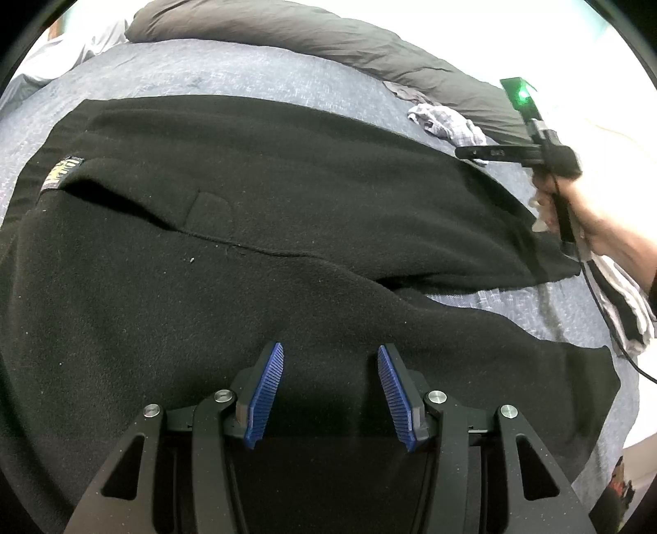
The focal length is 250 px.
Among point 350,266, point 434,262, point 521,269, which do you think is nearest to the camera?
point 350,266

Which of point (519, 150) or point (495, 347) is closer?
point (495, 347)

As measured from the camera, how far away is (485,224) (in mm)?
231

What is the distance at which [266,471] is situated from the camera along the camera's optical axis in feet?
0.293

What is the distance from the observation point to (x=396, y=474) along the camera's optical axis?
10.1cm

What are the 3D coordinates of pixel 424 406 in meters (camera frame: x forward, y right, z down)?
(0.073, 0.032, 0.042)

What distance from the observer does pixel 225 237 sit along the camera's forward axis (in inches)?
5.30

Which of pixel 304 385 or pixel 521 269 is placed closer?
pixel 304 385

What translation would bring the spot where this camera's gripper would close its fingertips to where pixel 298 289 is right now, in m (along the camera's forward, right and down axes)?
(0.003, -0.016, -0.030)

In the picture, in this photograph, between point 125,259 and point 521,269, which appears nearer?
point 125,259

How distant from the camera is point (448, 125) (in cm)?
42.6

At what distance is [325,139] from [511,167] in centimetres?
80.4

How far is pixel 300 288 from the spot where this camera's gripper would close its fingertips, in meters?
0.034

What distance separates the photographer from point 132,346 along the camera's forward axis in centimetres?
9.3

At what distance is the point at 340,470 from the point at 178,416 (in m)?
0.079

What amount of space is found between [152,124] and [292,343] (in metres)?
0.214

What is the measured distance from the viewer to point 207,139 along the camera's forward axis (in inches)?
6.45

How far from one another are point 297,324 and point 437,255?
115 mm

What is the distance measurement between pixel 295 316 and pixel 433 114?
566 mm

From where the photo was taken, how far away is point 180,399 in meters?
0.093

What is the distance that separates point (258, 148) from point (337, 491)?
0.231 meters

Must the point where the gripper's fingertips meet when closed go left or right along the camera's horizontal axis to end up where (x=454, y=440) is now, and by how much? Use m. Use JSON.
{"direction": "right", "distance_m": 0.035}

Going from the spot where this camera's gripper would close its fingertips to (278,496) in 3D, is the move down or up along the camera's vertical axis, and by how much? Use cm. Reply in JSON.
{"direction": "down", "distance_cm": 6.4}

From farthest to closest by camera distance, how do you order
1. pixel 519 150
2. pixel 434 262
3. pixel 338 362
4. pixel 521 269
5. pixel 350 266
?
1. pixel 521 269
2. pixel 519 150
3. pixel 434 262
4. pixel 350 266
5. pixel 338 362

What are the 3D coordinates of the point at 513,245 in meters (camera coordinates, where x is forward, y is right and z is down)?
(0.244, 0.220, -0.041)

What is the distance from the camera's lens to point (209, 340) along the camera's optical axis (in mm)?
109

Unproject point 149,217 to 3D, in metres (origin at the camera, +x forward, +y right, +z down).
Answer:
(0.125, -0.111, -0.039)
